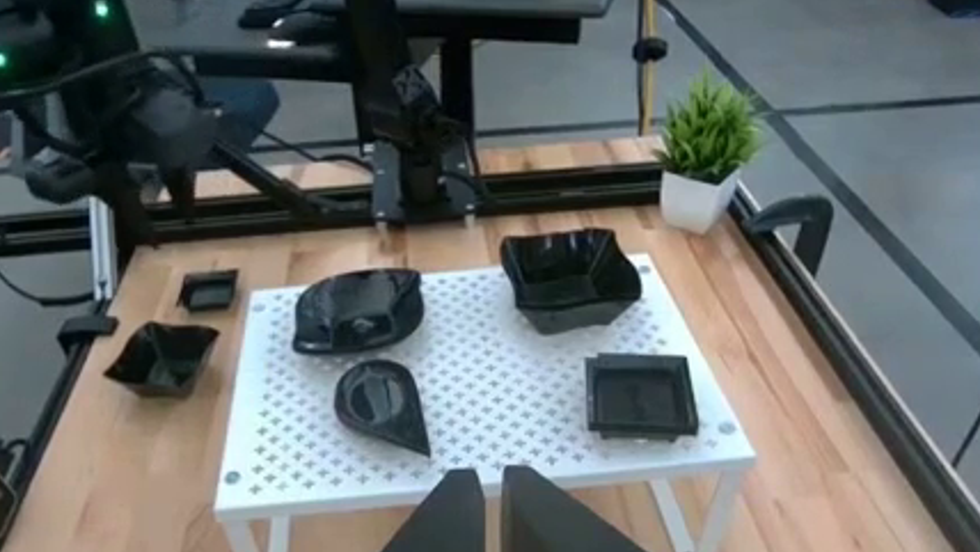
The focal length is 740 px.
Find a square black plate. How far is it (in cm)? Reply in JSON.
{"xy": [639, 385], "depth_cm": 45.9}
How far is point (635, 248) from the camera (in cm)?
83.8
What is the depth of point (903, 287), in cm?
211.8
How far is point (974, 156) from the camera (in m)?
2.64
